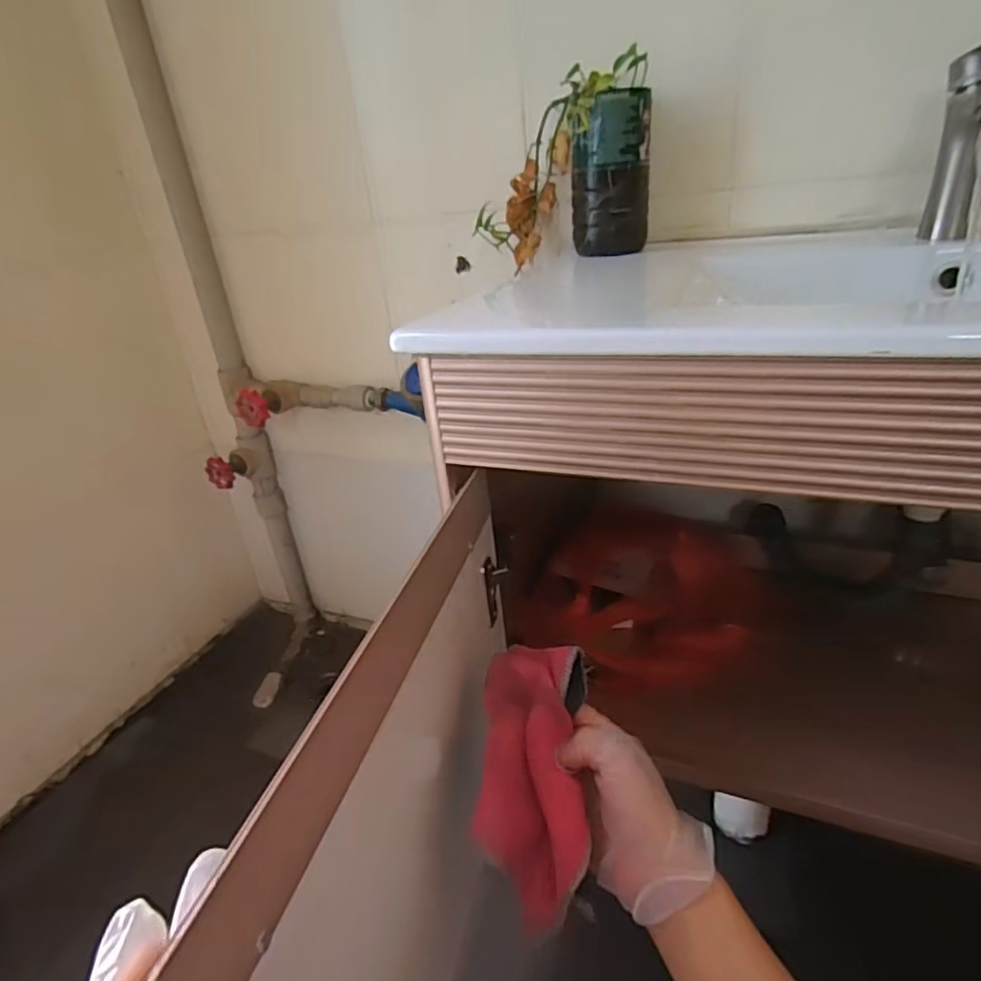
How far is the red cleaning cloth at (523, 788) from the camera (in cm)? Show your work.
Endpoints: (532, 648), (530, 930)
Physical size ≈ 17.4 cm
Size in pixels = √((532 - 530)² + (930 - 648)²) = 282 px
Focal length ≈ 590 px
Distance = focal length × physical size / size in pixels = 590 × 17.4 / 282 = 36.4 cm
